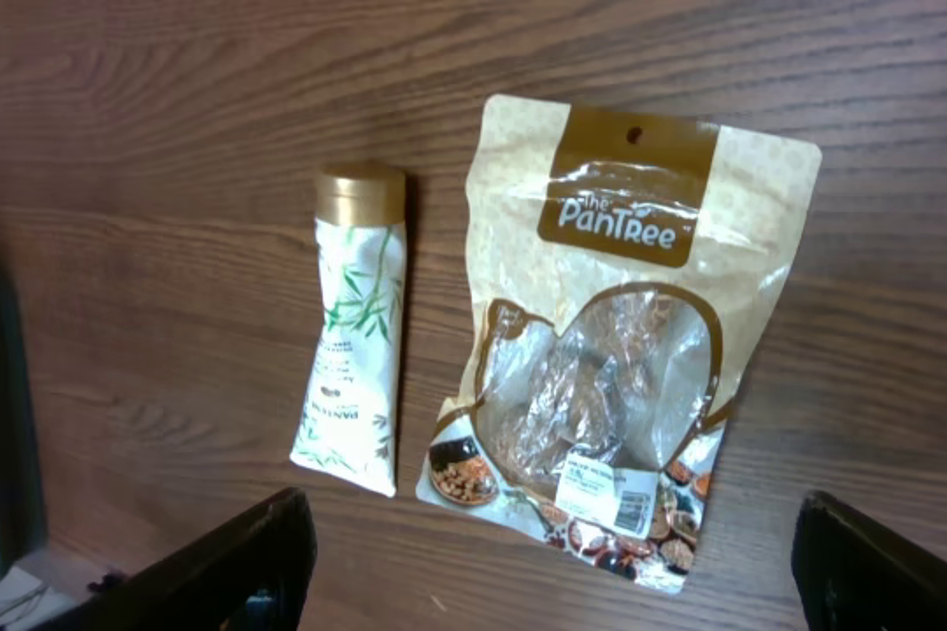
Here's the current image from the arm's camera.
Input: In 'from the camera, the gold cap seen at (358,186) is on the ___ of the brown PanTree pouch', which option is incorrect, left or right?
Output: right
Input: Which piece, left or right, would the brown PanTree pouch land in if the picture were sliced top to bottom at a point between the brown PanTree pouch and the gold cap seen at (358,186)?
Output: right
